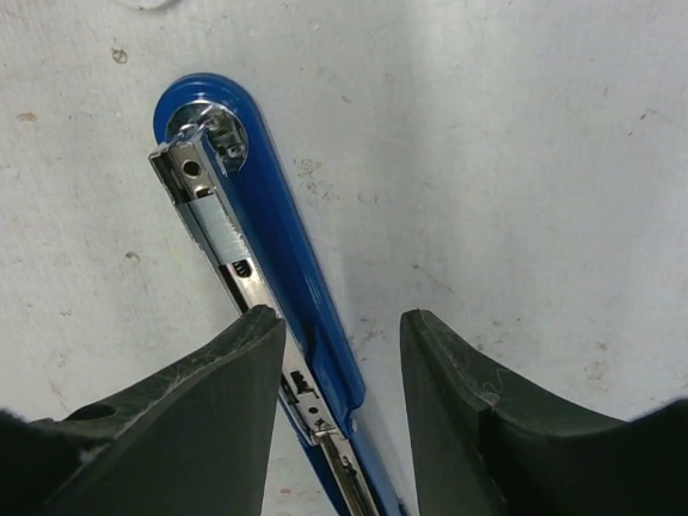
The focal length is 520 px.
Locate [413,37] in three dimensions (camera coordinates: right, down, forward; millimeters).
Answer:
(23, -72, 168)

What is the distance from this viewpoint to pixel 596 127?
7.05 inches

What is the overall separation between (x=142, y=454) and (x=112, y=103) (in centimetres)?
16.2

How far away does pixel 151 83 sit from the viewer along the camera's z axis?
0.178m

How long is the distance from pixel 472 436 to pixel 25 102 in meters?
0.190

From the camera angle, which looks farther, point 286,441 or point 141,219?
point 286,441

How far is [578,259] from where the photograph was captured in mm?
204

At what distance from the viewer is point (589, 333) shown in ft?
0.723

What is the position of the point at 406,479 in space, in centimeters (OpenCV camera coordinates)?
(3.3, 11.4, 26.7)

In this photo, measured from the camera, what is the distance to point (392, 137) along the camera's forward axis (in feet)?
0.603

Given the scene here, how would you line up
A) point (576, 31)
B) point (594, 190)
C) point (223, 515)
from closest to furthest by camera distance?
point (223, 515)
point (576, 31)
point (594, 190)

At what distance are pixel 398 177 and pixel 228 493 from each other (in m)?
0.132

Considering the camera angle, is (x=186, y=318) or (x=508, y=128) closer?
(x=508, y=128)

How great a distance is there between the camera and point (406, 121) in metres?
0.181

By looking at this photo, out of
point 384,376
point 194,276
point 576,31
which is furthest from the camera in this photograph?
point 384,376

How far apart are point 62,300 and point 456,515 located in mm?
200

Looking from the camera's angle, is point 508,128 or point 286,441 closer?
point 508,128

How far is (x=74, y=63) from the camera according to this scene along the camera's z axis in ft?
0.577

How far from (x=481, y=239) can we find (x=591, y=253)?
0.044 m

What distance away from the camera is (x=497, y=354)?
0.227m

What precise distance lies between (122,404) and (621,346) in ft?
0.697

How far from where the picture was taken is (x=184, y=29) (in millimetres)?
169

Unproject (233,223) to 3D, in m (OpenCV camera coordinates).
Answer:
(-0.035, -0.011, 0.167)
